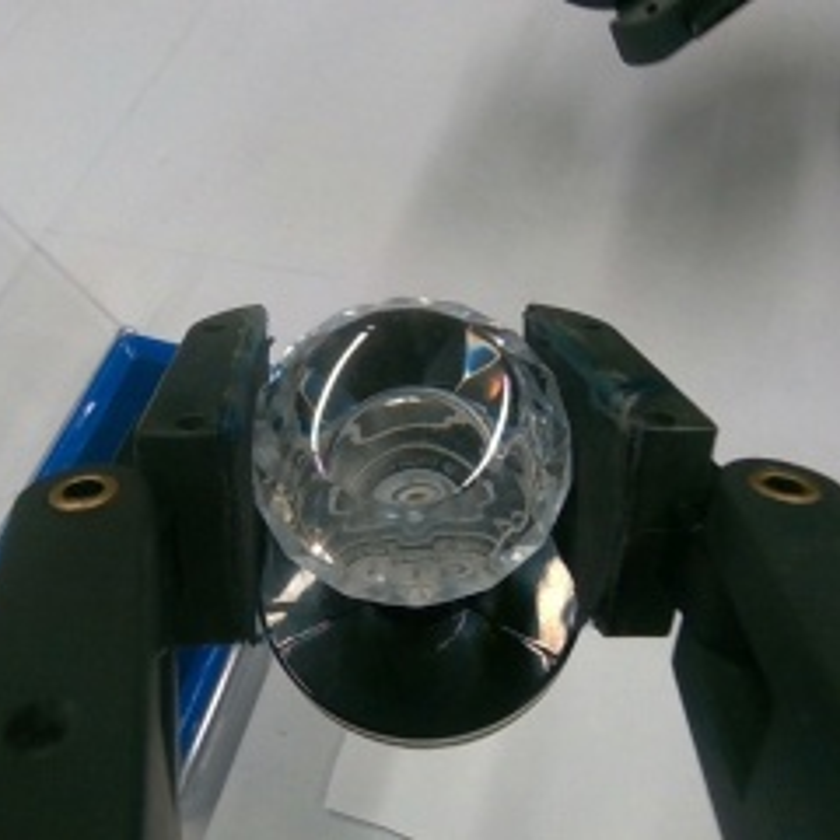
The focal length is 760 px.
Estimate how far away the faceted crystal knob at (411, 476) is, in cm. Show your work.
Real span ≈ 4.0 cm
Edge pixels: (411, 302), (411, 603)
Apparent span = 603 - 302 = 301 px
Distance = focal length × real span / apparent span = 760 × 4.0 / 301 = 10.1 cm
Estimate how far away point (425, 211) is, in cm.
30.6
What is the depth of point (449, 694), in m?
0.101
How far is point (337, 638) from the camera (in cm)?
10.4
